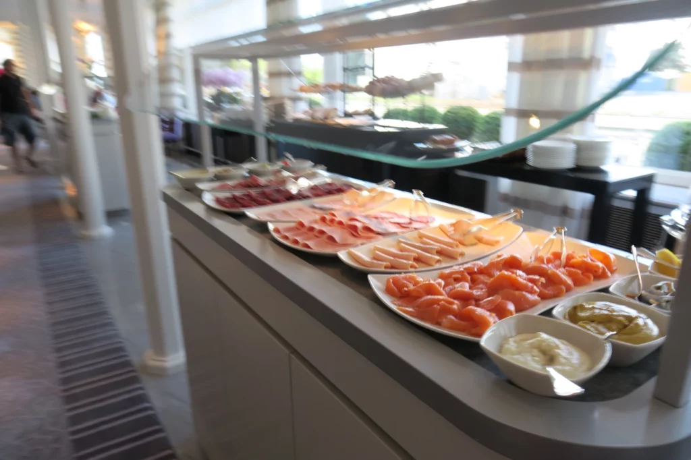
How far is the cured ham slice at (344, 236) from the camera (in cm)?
104.4
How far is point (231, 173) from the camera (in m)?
1.682
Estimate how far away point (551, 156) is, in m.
2.098
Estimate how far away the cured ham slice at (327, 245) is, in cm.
100.5
